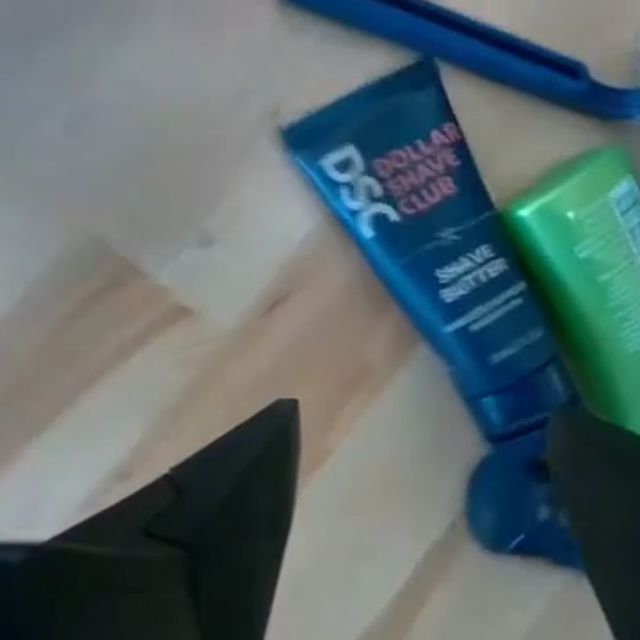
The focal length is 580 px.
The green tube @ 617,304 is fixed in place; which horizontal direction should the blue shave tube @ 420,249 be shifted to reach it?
Right
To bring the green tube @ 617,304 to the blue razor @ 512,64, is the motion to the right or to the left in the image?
Left
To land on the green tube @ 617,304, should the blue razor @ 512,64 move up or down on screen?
Down
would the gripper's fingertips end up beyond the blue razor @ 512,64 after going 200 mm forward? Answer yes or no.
Yes
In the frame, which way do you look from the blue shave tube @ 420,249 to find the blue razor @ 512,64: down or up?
Up
